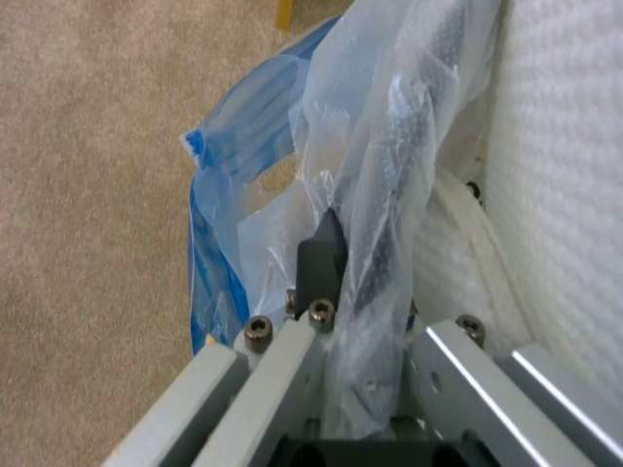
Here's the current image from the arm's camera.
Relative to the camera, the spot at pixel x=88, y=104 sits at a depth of 479 mm.
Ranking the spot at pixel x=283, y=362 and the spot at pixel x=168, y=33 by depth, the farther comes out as the spot at pixel x=168, y=33.
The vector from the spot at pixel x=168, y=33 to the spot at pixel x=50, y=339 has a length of 404 mm.
